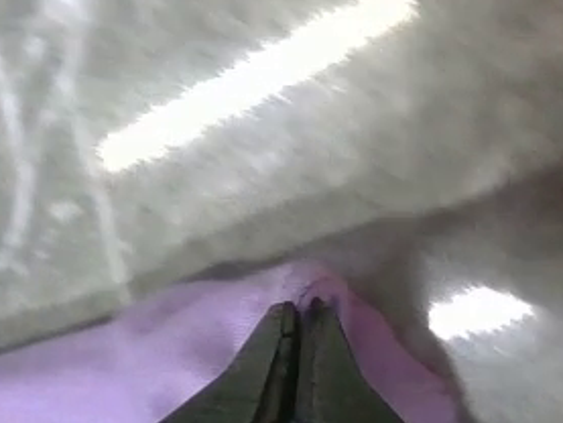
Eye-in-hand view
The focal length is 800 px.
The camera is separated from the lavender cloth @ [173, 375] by 202 mm.
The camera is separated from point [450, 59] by 156 mm.
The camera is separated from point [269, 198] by 181 mm.
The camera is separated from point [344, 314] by 179 mm.
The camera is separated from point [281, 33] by 168 mm.
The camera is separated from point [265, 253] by 186 mm.
